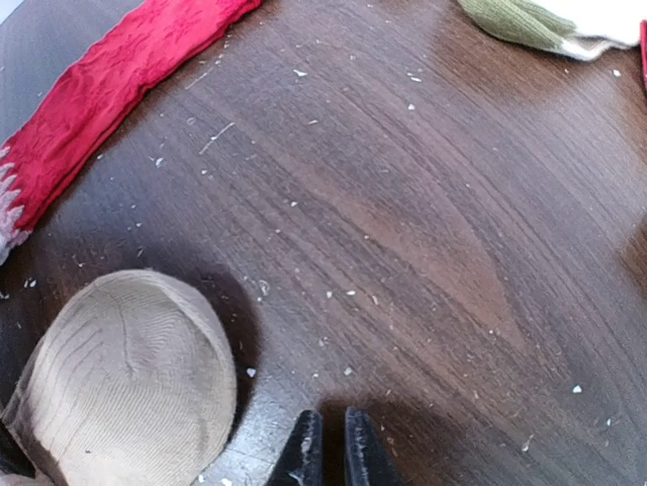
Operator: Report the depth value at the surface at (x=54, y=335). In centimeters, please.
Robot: Somewhere near 9.6 centimeters.
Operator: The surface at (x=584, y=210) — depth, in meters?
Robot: 0.102 meters.
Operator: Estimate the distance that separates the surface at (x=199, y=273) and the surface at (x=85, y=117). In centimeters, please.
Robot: roughly 10.4 centimeters
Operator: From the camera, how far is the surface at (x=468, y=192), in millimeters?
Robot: Approximately 109 millimeters.
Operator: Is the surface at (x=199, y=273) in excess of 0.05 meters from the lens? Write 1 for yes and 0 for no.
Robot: 1
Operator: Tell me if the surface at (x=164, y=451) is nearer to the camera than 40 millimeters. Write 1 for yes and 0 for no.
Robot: 0
